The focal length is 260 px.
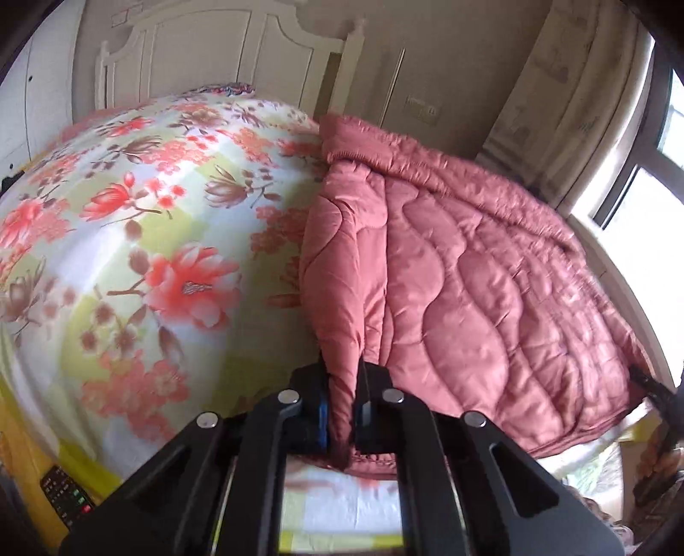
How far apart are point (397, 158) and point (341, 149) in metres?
0.076

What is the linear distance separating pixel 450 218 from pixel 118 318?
12.44 inches

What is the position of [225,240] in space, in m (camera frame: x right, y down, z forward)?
(-0.094, -0.034, 0.200)

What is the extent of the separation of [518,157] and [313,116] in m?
0.892

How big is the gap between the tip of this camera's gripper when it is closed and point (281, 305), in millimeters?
61

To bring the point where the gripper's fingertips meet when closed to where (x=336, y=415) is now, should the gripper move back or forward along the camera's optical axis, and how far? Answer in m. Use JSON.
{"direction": "back", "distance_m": 0.048}

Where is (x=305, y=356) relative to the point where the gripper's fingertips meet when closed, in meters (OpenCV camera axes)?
(-0.021, 0.010, 0.021)

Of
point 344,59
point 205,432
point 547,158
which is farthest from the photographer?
point 344,59

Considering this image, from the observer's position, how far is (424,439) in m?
0.059

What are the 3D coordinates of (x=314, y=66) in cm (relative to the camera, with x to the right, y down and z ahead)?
(-11.4, -91.8, 85.1)

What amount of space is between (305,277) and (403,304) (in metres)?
0.071

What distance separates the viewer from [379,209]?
23.6 centimetres

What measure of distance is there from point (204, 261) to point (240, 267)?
0.093 feet

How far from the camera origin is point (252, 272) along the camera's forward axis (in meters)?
0.187

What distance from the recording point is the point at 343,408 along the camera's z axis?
8.4cm

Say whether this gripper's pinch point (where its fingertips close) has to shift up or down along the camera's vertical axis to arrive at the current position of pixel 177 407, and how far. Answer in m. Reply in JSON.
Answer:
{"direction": "down", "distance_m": 0.032}

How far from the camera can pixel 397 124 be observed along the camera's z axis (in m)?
1.048

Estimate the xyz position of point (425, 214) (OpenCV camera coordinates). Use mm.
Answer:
(89, -70, 263)

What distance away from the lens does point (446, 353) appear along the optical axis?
153mm

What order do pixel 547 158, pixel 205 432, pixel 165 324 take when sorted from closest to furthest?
pixel 205 432 < pixel 165 324 < pixel 547 158

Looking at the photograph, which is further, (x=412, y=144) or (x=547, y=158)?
(x=547, y=158)

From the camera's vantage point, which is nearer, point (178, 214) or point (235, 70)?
point (178, 214)

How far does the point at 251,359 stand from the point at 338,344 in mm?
67

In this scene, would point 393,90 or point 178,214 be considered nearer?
point 178,214

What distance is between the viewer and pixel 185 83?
84.5cm

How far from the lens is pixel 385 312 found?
0.553 ft

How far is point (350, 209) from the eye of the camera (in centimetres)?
19.5
